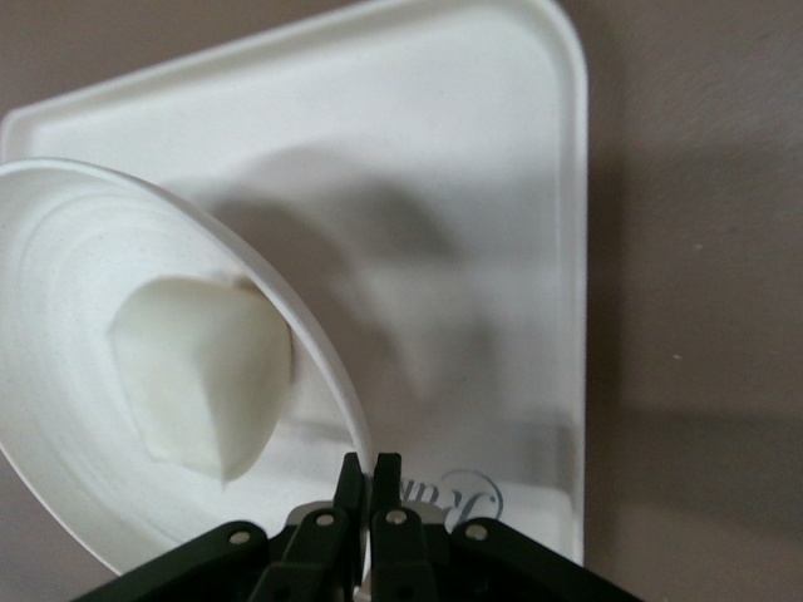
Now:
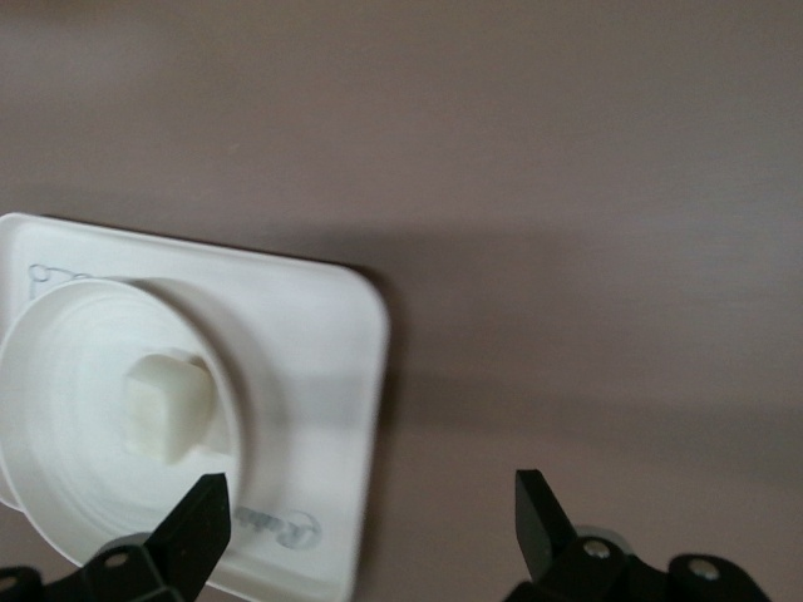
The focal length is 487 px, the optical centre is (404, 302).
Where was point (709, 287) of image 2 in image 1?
out of view
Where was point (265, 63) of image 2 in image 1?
out of view
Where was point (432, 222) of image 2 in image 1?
out of view
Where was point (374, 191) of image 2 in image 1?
out of view
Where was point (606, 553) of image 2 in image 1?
on the gripper
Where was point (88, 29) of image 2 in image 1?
out of view
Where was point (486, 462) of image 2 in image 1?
out of view
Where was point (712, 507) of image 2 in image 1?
out of view
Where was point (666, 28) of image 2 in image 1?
out of view
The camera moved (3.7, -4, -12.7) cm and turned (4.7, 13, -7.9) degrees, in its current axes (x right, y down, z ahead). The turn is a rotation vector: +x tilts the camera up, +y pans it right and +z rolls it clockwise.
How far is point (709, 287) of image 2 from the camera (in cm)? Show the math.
Match in image 1: out of view, so can't triangulate
Depth by eye: about 22.5 cm
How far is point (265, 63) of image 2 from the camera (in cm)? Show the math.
Match in image 1: out of view, so can't triangulate
Depth by eye: about 27.8 cm
